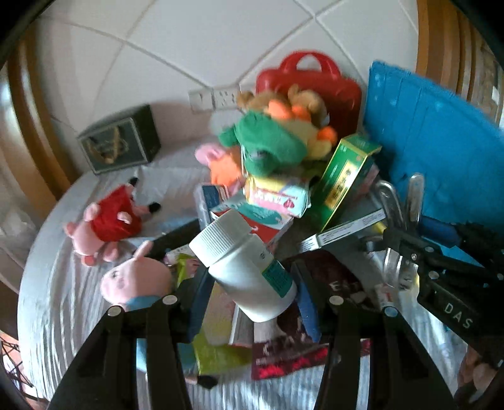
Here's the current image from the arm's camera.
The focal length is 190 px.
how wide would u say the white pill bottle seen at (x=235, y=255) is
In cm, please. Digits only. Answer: 3.1
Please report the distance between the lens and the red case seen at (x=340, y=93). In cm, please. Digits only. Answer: 39.3
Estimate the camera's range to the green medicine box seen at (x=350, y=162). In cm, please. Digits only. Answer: 25.6
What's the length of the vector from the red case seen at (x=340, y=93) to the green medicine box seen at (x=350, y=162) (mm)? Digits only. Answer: 284
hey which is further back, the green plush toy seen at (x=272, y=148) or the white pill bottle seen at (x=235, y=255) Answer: green plush toy
